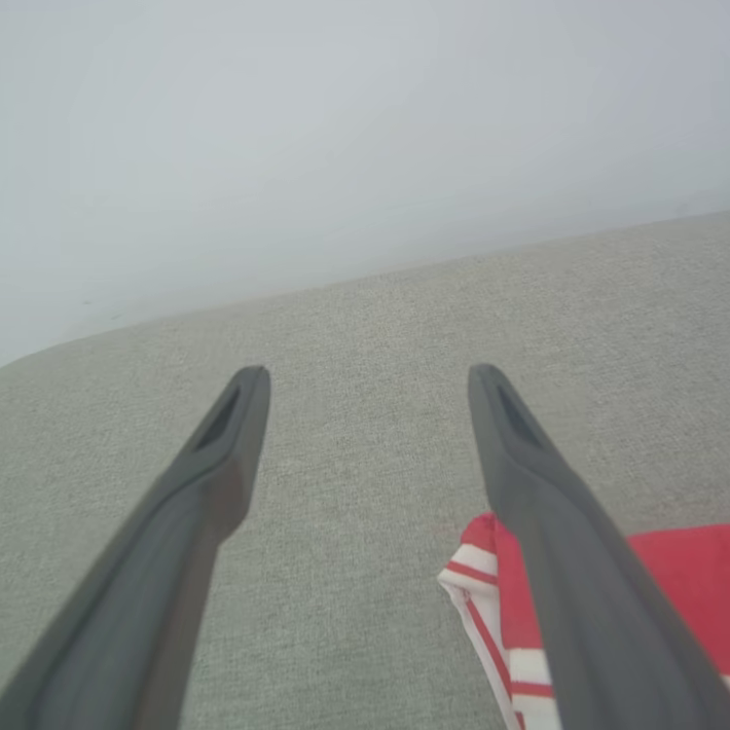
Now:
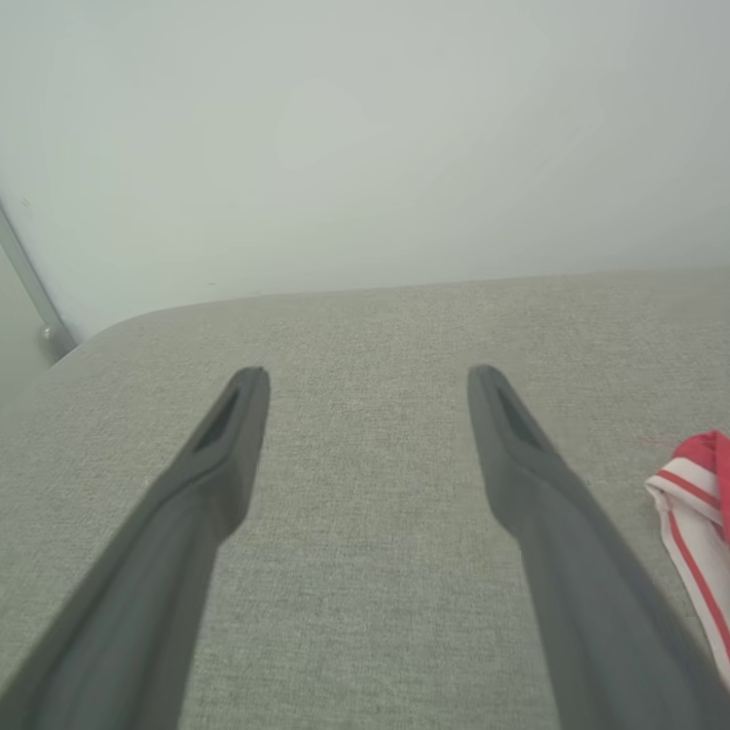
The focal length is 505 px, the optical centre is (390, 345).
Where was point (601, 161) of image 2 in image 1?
[493, 127]
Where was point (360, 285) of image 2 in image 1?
[258, 282]
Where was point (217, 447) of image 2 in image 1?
on the gripper
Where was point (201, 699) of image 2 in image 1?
out of view
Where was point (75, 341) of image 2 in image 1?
out of view
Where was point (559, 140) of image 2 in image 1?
[449, 108]
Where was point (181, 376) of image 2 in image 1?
[74, 454]
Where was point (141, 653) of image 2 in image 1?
on the gripper
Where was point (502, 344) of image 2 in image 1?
[432, 361]
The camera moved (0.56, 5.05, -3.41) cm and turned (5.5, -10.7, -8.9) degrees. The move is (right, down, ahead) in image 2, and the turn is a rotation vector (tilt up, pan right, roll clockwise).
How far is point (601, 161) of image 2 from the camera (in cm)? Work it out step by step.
In image 1: (493, 127)
Lens distortion: small
With the camera's turn undone = (493, 127) rotated by (-5.5, 10.7, 8.9) degrees = (621, 197)
Shift in y = 197 - 161 = 36 px
Pixels from centre = 197 - 345 = -148 px
Depth = (focal length × move down - pixels from centre × move ahead) / shift = (505 × 5.05 - (-148) × (-3.41)) / 36 = (2550.25 - 504.68) / 36 = 2045.57 / 36 = 56.8 cm
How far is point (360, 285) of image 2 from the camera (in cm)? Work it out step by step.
In image 1: (258, 282)
Lens distortion: small
With the camera's turn undone = (258, 282) rotated by (-5.5, 10.7, 8.9) degrees = (363, 320)
Shift in y = 320 - 285 = 35 px
Pixels from centre = 320 - 345 = -25 px
Depth = (focal length × move down - pixels from centre × move ahead) / shift = (505 × 5.05 - (-25) × (-3.41)) / 35 = (2550.25 - 85.25) / 35 = 2465 / 35 = 70.4 cm
